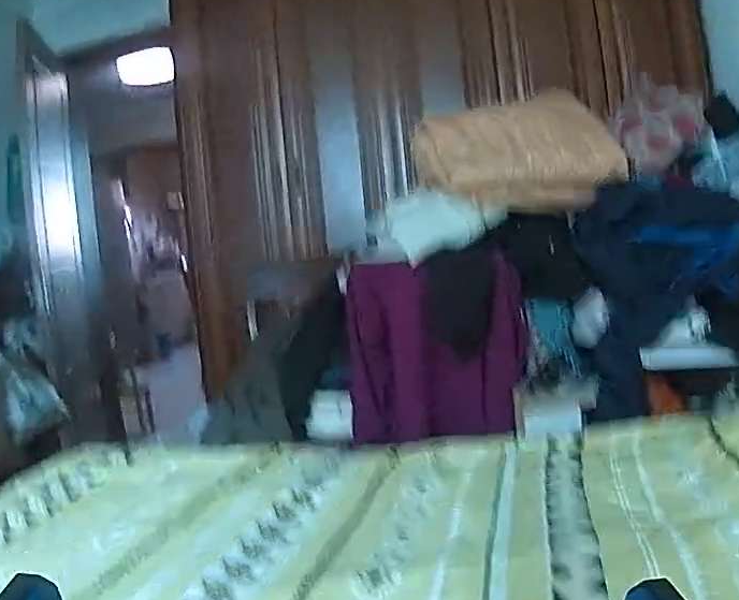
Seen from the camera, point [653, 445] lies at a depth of 126 centimeters.
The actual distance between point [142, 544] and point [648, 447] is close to 100 centimeters.
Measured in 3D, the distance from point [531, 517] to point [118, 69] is 272 centimeters.
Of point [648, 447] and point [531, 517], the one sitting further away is point [648, 447].
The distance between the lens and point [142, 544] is 103 centimeters.
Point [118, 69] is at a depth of 283 centimeters.
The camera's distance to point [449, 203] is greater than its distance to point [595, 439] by 36 centimeters.
